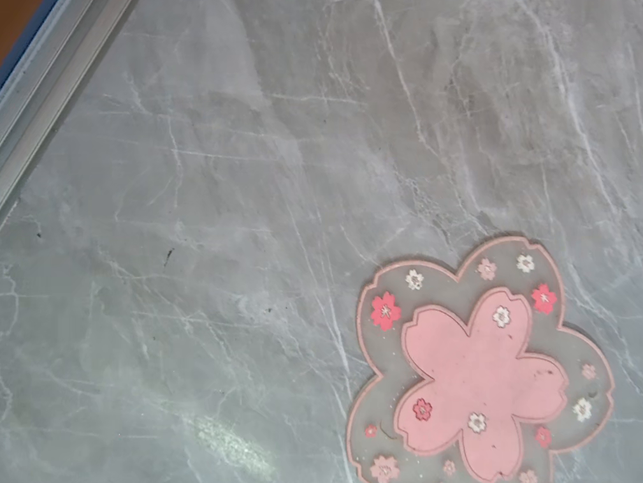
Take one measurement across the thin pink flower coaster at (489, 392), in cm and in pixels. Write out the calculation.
Real size ~ 13.8 cm
Edges: (376, 373), (611, 393)
Apparent size = sqrt((611 - 376)**2 + (393 - 373)**2) = 236 px
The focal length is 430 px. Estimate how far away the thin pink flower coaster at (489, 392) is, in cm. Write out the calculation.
Depth = focal length * real size / apparent size = 430 * 13.8 / 236 = 25.1 cm
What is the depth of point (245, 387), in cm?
22.7
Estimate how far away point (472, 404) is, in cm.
23.9
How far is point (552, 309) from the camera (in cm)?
24.6
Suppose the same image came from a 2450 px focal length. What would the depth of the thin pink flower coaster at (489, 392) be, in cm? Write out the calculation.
Depth = focal length * real size / apparent size = 2450 * 13.8 / 236 = 143.3 cm
